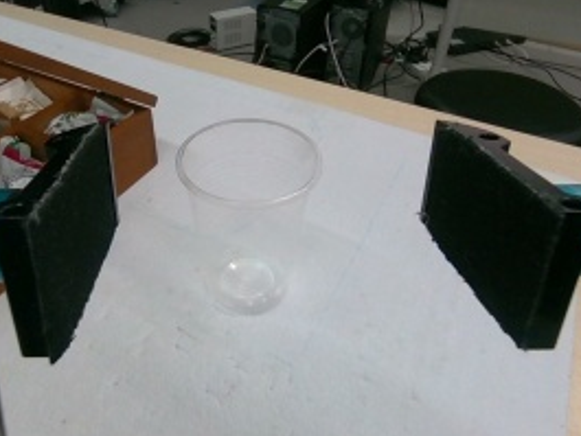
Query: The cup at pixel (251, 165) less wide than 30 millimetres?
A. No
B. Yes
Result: A
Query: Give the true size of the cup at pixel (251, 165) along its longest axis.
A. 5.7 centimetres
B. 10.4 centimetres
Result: B
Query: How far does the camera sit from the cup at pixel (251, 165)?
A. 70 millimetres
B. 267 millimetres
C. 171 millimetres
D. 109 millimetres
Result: B
